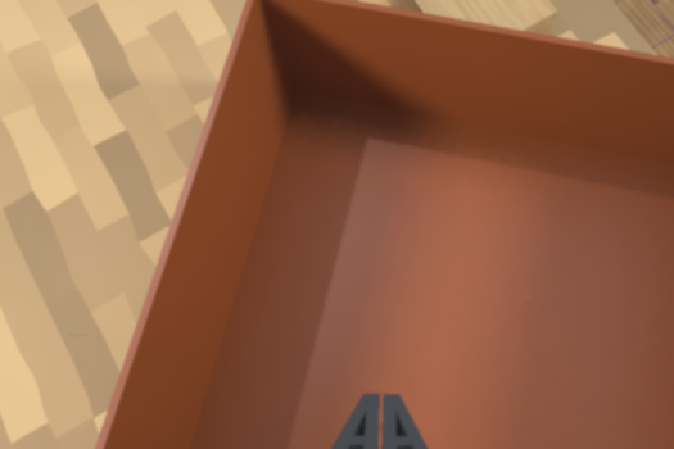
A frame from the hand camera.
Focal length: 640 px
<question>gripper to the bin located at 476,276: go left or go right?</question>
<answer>right</answer>
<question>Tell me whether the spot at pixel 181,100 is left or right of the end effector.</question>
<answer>left</answer>
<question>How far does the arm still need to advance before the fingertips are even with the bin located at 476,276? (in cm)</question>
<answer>15.1 centimetres</answer>
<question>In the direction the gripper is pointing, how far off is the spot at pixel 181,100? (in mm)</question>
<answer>207 millimetres</answer>
